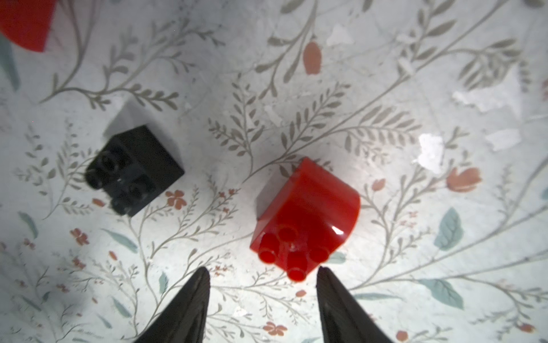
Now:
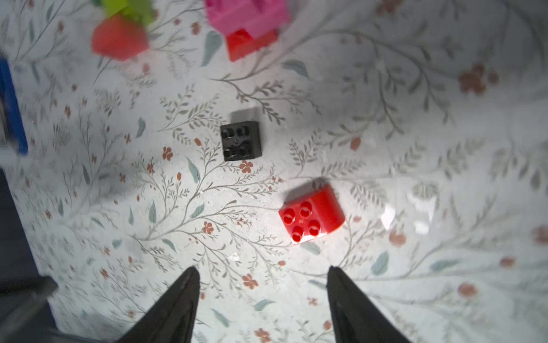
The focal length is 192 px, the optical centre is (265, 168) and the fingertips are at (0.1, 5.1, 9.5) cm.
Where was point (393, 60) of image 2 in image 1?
out of view
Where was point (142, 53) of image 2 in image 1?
out of view
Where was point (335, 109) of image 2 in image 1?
[243, 15]
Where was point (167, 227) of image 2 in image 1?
[146, 314]
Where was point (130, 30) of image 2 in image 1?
out of view
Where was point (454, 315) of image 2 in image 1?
out of view
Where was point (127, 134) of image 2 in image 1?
[24, 239]
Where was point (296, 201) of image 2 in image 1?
[270, 212]
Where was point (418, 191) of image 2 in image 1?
[473, 73]
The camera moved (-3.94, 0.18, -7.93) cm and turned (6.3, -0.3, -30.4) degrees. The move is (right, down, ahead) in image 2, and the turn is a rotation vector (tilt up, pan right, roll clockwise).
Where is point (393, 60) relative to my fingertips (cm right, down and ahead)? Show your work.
In image 1: out of view, so can't triangulate
Estimated depth ≈ 14.2 cm
Right of the camera ≈ 9.5 cm
Down from the camera ≈ -7.4 cm
From the fingertips = (right, down, depth) − fingertips = (9.5, -7.4, 14.2) − (0.1, 5.1, 9.5) = (9.4, -12.5, 4.7) cm
Is that point where the fingertips would close? no
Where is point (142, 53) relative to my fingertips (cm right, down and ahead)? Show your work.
In image 1: out of view, so can't triangulate
Estimated depth ≈ 22.2 cm
Right of the camera ≈ -14.2 cm
Down from the camera ≈ -12.4 cm
From the fingertips = (right, down, depth) − fingertips = (-14.2, -12.4, 22.2) − (0.1, 5.1, 9.5) = (-14.3, -17.5, 12.7) cm
Is that point where the fingertips would close? no
